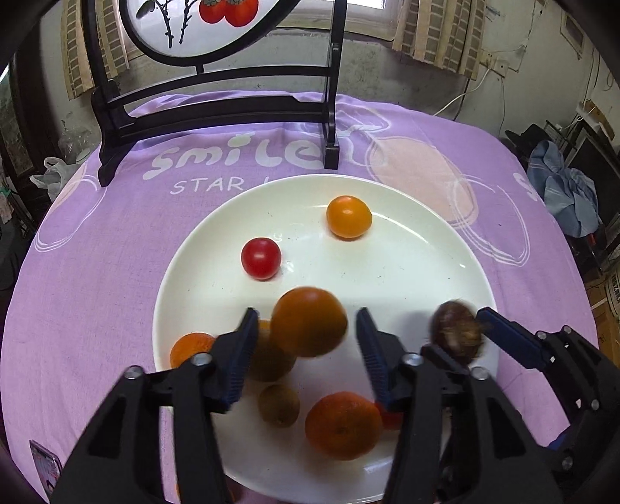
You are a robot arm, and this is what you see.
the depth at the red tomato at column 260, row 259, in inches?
Approximately 6.5in.

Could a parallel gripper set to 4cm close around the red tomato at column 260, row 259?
Yes.

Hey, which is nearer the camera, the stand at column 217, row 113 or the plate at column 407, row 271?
The plate, by the look of it.

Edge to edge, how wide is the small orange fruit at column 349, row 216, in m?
It measures about 0.039m.

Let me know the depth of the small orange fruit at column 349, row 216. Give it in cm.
That's 18.7cm.

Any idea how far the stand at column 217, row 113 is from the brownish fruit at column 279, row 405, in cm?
Straight line: 34.0cm.

